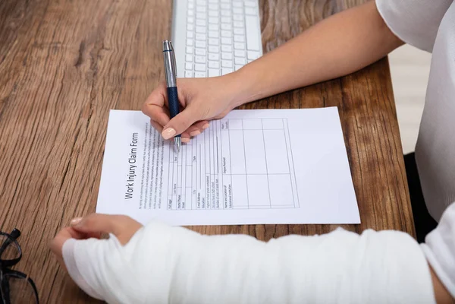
- shallower of the spot at x=165, y=31 and the white paper form at pixel x=230, y=171: the white paper form at pixel x=230, y=171
- camera depth of the dark pen grip at pixel x=173, y=102: 88 cm
- more distant of the silver pen barrel at pixel x=170, y=64 / the keyboard key at pixel x=252, y=33: the keyboard key
- the spot at x=36, y=33 z distance from camera: 100 cm
- lens-to-spot at x=137, y=26 distance: 102 cm
- the spot at x=19, y=11 camera range: 103 cm
- 3D dist the spot at x=137, y=26 to the keyboard key at pixel x=252, y=33: 16 cm
